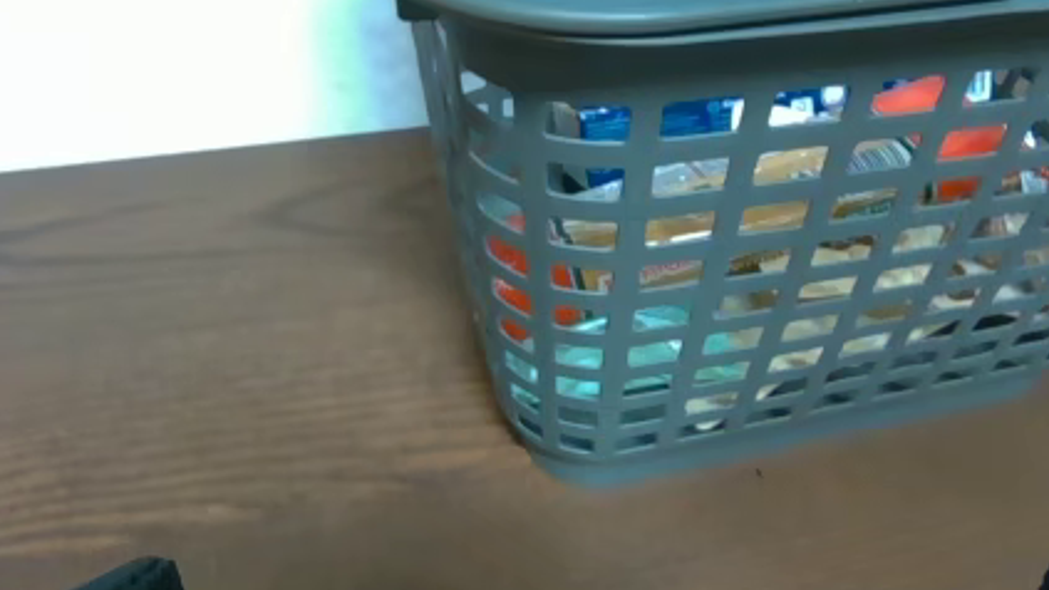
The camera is 36.2 centimetres above the tabletop.
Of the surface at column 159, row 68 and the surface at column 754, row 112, the surface at column 754, row 112 is higher.
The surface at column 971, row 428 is 0.0 centimetres above the tabletop.
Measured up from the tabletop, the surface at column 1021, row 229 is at 16.0 centimetres.
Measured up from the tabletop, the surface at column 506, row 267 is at 16.1 centimetres.
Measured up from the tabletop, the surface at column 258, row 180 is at 0.0 centimetres.
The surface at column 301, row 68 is 6.2 centimetres above the tabletop.
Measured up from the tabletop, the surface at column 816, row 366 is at 8.4 centimetres.
